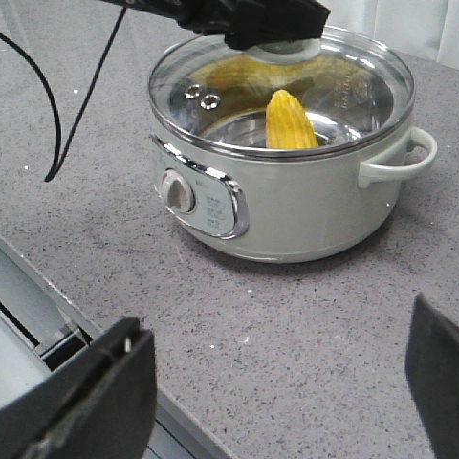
**is it lined up with the pot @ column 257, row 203 within 0.022 m or not
(Y/N)**
N

**can u tell if the corn @ column 289, row 129 is left or right of gripper**
Right

**Give the along-axis distance from the fingertip plane to the corn @ column 289, row 129. Report lengths in m.**
Roughly 0.351 m

